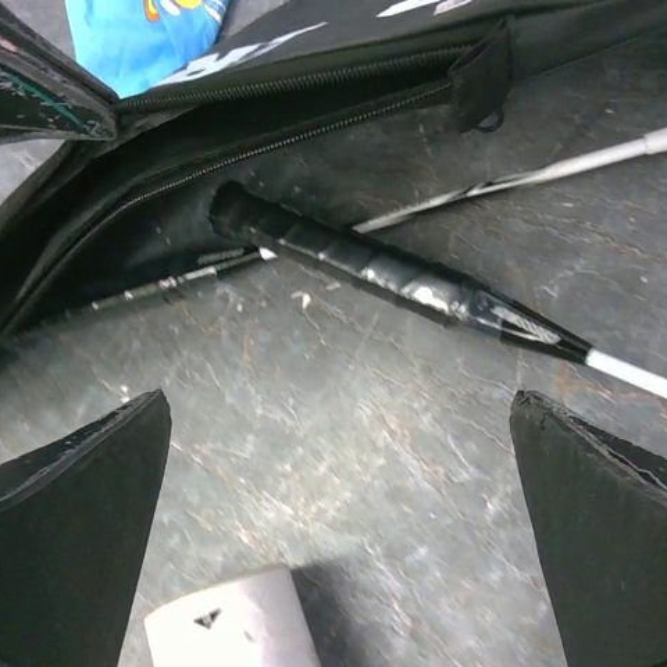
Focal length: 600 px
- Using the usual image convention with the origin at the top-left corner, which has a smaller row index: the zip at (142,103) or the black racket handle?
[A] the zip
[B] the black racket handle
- [A]
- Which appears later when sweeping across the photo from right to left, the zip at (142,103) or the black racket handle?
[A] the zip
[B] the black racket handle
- [A]
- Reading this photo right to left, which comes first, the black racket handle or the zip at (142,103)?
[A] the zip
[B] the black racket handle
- [B]
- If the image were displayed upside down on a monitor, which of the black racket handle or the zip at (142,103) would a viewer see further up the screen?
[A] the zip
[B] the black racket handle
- [B]
